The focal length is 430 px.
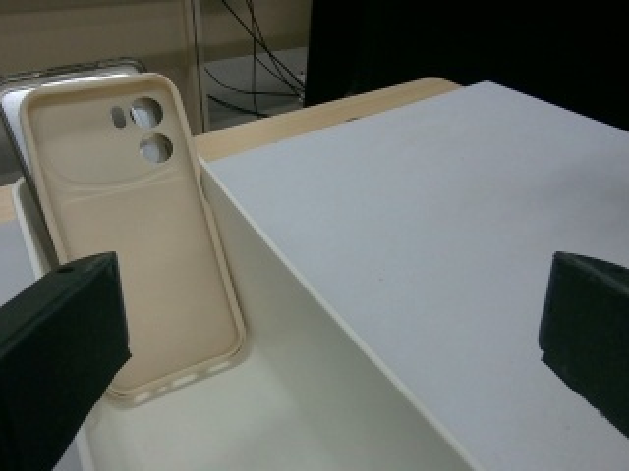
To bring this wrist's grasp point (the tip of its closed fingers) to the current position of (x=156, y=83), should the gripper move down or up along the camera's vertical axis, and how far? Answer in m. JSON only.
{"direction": "up", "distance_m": 0.094}

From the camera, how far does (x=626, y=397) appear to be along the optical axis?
0.245 feet

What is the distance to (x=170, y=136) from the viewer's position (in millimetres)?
246

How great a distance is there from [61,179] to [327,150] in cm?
29.2

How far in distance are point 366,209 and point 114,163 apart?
0.721 feet

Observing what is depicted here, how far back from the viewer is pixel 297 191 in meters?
0.398

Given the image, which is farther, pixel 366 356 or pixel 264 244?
pixel 264 244

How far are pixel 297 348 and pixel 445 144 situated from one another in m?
0.366

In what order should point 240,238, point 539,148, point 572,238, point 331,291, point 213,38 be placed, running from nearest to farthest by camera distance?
1. point 240,238
2. point 331,291
3. point 572,238
4. point 539,148
5. point 213,38

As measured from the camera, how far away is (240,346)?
252mm

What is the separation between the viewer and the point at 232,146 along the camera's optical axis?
0.504 m

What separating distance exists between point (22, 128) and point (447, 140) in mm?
425

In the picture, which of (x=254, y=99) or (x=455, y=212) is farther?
(x=254, y=99)

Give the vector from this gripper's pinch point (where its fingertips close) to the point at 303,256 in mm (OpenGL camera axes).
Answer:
(-14, -8, -216)

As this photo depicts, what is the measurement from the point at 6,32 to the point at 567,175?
1542 millimetres

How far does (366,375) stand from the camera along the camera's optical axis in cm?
16.0

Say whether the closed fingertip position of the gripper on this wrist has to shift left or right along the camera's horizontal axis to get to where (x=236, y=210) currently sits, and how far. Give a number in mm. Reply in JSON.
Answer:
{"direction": "left", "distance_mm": 45}

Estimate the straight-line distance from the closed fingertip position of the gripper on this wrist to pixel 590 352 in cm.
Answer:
5.8

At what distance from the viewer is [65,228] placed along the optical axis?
0.730 ft

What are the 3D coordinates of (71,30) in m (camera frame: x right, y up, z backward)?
(-0.786, 0.664, -1.340)

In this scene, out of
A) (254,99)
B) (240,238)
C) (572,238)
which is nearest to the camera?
(240,238)

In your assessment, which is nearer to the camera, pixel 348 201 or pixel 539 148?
pixel 348 201

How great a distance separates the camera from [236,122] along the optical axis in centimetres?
194.2

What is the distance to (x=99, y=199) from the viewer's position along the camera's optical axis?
23.0 cm

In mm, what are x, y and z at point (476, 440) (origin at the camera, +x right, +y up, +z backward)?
(85, -108, -227)

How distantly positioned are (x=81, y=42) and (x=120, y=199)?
1.458 meters

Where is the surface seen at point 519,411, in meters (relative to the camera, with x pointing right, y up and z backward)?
(0.115, -0.099, -0.242)
